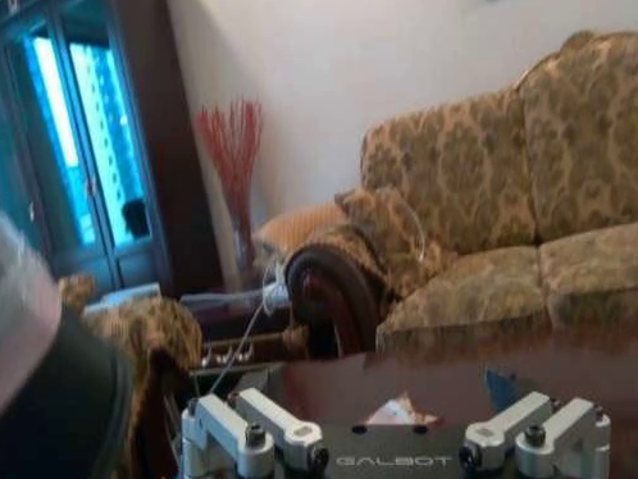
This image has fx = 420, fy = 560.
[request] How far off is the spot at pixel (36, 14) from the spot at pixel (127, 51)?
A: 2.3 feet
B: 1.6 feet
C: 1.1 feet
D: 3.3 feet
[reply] A: 2.3 feet
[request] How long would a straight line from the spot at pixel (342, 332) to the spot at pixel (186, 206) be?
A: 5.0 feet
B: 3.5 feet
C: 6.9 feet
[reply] A: 5.0 feet
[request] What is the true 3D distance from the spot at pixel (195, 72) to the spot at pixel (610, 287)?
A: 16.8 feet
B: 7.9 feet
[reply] B: 7.9 feet
